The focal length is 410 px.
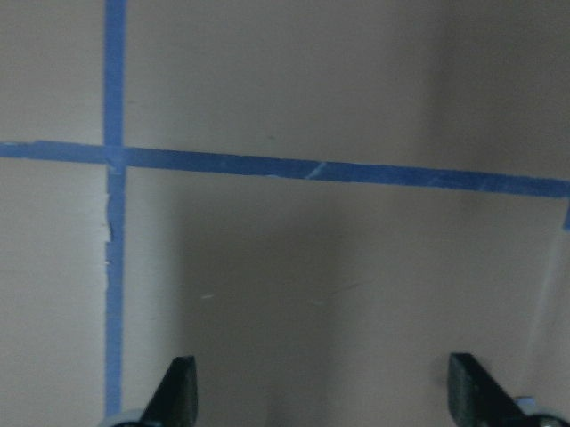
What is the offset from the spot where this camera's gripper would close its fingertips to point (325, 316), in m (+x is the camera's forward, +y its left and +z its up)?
(0.071, -0.009, 0.001)

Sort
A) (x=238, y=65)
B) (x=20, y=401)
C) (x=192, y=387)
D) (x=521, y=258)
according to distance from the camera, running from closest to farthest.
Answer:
(x=192, y=387) → (x=238, y=65) → (x=521, y=258) → (x=20, y=401)

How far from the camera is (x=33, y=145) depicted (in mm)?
211

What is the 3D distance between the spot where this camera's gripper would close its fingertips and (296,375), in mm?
88

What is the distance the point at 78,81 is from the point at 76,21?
2.8 centimetres

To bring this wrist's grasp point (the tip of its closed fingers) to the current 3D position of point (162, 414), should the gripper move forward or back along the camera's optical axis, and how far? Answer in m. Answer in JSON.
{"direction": "back", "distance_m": 0.050}

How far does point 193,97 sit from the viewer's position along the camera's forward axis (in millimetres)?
205

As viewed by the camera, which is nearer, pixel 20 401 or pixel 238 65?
pixel 238 65

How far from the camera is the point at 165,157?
21.2cm

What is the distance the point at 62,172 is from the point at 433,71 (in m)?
0.194

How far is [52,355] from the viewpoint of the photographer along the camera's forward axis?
9.38 inches

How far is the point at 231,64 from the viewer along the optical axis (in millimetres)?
202

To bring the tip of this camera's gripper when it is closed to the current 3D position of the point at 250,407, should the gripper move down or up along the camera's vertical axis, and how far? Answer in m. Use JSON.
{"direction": "down", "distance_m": 0.057}

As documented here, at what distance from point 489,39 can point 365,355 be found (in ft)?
0.583

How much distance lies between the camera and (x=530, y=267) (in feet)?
0.737

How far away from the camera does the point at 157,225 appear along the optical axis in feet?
0.723

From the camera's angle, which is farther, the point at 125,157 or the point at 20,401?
the point at 20,401

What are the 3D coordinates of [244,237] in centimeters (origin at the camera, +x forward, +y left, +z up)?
(22.1, 2.3, -1.2)

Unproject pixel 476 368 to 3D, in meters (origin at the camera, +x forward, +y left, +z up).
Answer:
(0.130, -0.060, -0.049)

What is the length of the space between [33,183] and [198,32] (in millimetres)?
116

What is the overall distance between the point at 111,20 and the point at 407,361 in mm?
238

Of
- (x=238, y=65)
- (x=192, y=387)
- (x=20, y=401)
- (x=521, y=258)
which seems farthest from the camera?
(x=20, y=401)

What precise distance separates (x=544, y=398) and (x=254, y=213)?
0.666 ft

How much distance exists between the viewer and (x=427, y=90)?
0.670 feet

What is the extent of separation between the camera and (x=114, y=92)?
20.5cm

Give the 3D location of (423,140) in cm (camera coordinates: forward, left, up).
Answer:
(21.0, -6.9, 3.8)

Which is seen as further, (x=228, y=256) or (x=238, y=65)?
(x=228, y=256)
